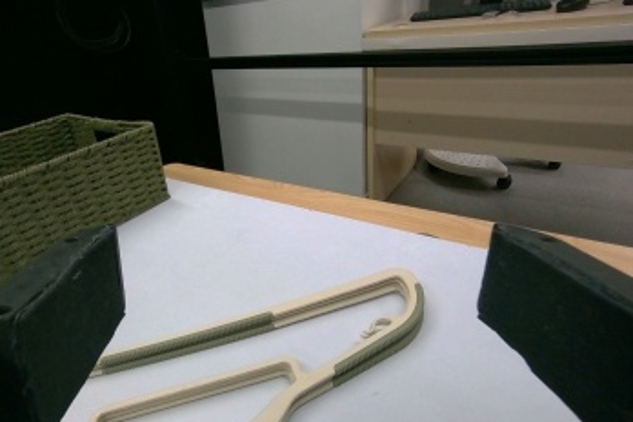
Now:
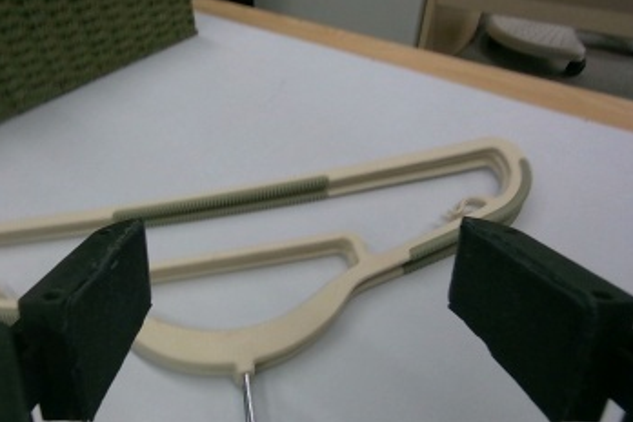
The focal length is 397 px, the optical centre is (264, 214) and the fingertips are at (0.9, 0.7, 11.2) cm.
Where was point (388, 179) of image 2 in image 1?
[321, 308]
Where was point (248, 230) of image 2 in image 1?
[211, 362]
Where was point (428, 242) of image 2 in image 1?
[349, 358]
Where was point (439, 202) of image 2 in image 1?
[360, 324]
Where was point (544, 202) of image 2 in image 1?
[439, 315]
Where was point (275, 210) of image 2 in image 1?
[232, 343]
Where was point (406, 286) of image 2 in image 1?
[336, 397]
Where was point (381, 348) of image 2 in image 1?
out of view
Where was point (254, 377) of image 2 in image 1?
out of view
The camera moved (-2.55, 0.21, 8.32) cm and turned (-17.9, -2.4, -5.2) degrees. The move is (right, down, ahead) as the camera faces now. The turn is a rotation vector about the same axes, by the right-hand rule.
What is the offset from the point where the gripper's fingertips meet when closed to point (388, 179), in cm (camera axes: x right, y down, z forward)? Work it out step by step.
Match in image 1: (321, 308)
Lens distortion: small
With the camera's turn undone = (321, 308) rotated by (17.9, 2.4, 5.2) degrees = (333, 188)
Parallax in x = 333 - 388 = -55 px
Pixels from centre = 333 - 264 = 69 px
Depth = (focal length * move right - pixels from centre * move ahead) / parallax = (397 * (-2.55) - 69 * 8.32) / (-55) = (-1012.35 - 574.08) / (-55) = -1586.43 / (-55) = 28.8 cm
Right of the camera = (x - centre x) * depth / focal length = (388 - 264) * 28.8 / 397 = 9.0 cm
Down from the camera = (y - centre y) * depth / focal length = (179 - 214) * 28.8 / 397 = -2.5 cm
From the fingertips = (right, down, depth) - fingertips = (9.0, -2.5, 28.8) - (0.9, 0.7, 11.2) = (8.1, -3.2, 17.6) cm
Between the fingers? no
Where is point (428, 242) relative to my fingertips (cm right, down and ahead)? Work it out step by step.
Match in image 1: (349, 358)
Lens distortion: small
With the camera's turn undone = (349, 358) rotated by (17.9, 2.4, 5.2) degrees = (353, 236)
Parallax in x = 353 - 428 = -75 px
Pixels from centre = 353 - 264 = 89 px
Depth = (focal length * move right - pixels from centre * move ahead) / parallax = (397 * (-2.55) - 89 * 8.32) / (-75) = (-1012.35 - 740.48) / (-75) = -1752.83 / (-75) = 23.4 cm
Right of the camera = (x - centre x) * depth / focal length = (428 - 264) * 23.4 / 397 = 9.7 cm
Down from the camera = (y - centre y) * depth / focal length = (242 - 214) * 23.4 / 397 = 1.7 cm
From the fingertips = (right, down, depth) - fingertips = (9.7, 1.7, 23.4) - (0.9, 0.7, 11.2) = (8.8, 1.0, 12.2) cm
Between the fingers? no
